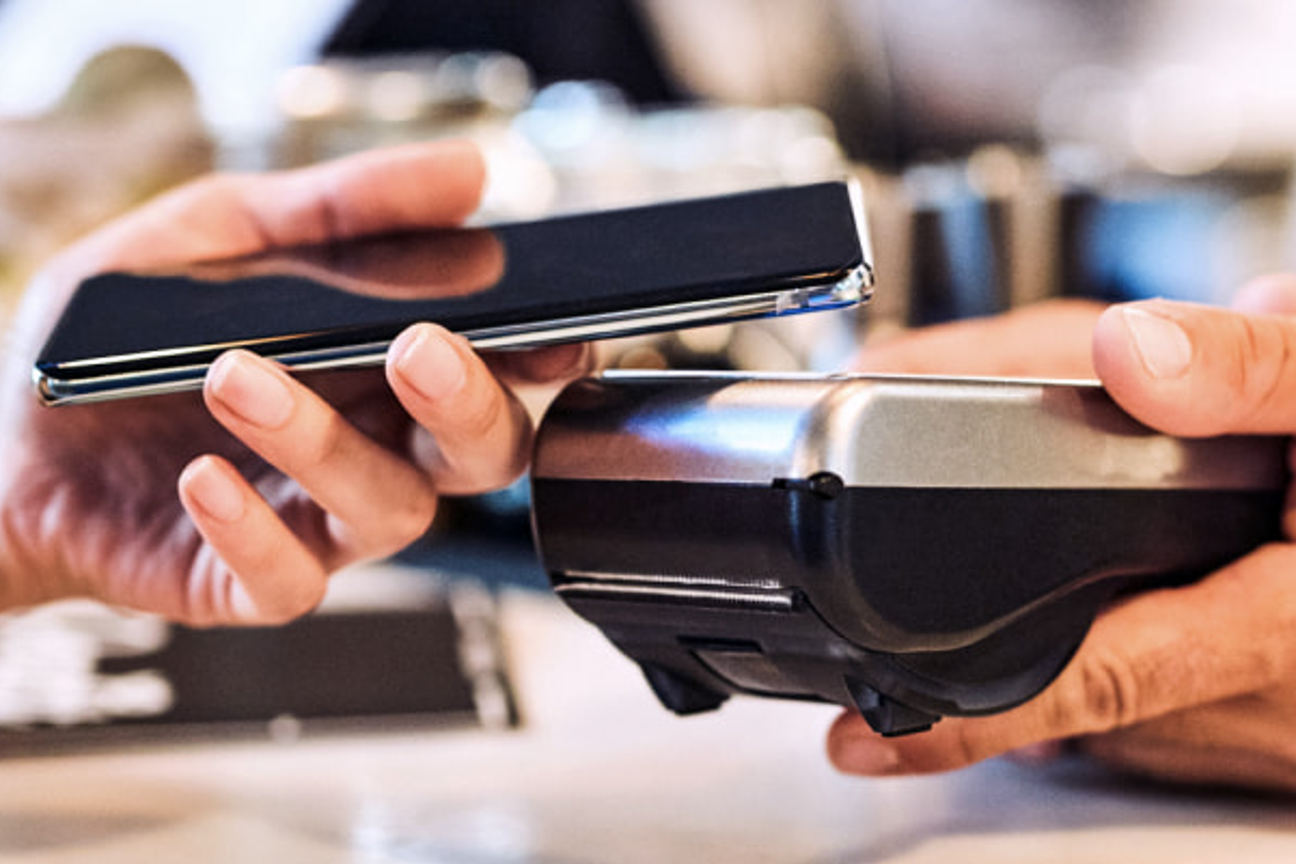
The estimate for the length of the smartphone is 13cm.
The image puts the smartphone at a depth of 44cm.
